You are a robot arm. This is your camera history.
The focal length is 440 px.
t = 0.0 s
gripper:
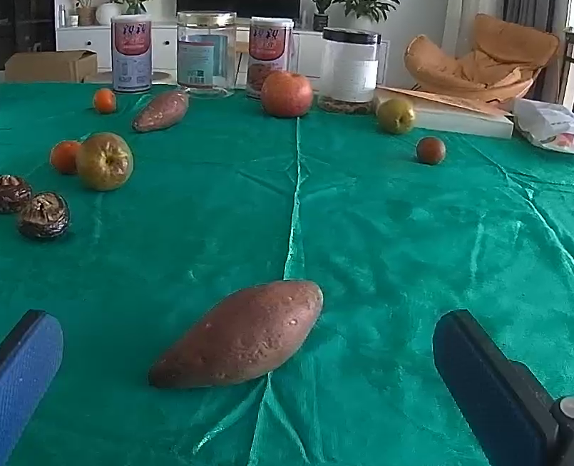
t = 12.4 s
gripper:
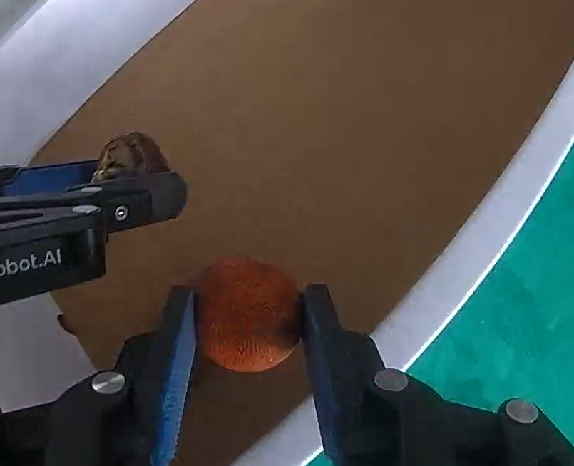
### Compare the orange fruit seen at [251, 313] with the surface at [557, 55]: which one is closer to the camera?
orange fruit seen at [251, 313]

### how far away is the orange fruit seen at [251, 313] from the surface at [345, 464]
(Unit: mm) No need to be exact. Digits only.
54

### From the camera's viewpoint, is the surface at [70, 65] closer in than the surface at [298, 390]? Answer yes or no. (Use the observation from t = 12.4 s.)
No

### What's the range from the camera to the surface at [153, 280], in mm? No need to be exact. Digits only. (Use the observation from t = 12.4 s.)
249

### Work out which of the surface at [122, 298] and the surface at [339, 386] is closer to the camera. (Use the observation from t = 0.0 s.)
surface at [339, 386]

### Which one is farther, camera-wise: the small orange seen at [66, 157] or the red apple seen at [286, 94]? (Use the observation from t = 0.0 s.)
red apple

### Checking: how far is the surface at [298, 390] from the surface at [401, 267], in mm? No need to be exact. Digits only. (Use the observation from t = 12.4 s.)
80

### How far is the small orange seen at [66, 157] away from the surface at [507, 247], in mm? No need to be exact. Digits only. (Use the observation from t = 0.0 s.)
382

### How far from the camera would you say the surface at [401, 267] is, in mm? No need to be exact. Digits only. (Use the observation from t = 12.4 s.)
219

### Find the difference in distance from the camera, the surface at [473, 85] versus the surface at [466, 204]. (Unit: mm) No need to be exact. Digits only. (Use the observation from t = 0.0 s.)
1404

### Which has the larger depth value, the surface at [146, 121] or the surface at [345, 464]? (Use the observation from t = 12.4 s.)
surface at [146, 121]

